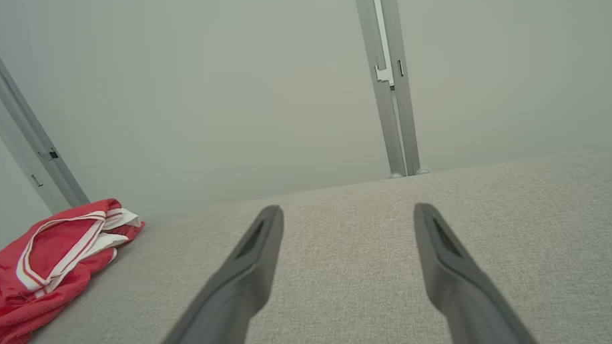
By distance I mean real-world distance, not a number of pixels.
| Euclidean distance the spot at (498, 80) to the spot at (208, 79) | 65.6 cm |
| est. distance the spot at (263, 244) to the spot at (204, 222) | 49.1 cm |
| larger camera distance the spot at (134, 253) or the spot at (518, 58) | the spot at (518, 58) |
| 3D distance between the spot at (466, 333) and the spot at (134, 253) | 55.0 cm |
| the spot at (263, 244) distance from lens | 9.1 cm |
